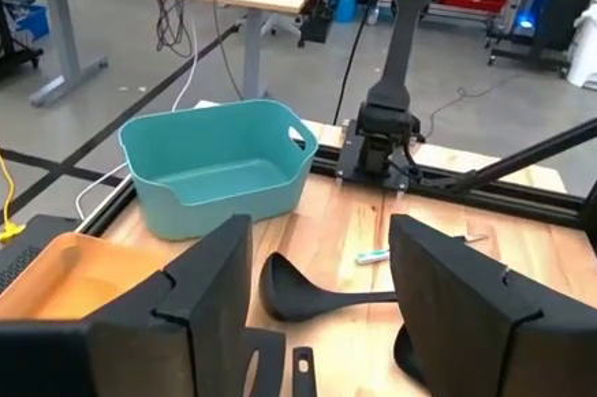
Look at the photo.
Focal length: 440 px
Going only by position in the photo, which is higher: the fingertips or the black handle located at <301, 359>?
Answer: the fingertips
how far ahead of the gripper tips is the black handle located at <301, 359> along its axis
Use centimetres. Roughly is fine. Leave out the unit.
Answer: 28
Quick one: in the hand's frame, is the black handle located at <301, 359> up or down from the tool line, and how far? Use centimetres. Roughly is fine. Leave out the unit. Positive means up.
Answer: -31
